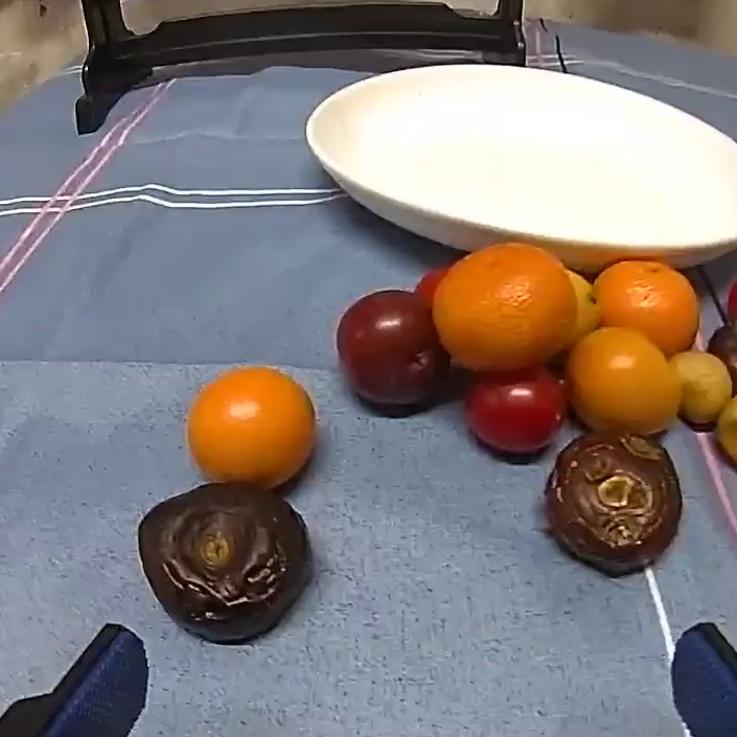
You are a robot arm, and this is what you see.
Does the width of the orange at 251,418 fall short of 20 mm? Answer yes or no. no
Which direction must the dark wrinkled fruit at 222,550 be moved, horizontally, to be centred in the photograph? right
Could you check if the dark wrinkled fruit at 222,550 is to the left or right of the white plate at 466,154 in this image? left
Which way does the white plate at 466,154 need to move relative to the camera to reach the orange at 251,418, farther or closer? closer
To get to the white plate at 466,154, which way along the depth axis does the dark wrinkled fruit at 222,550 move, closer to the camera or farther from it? farther
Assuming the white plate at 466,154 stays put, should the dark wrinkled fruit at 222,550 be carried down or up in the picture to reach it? up
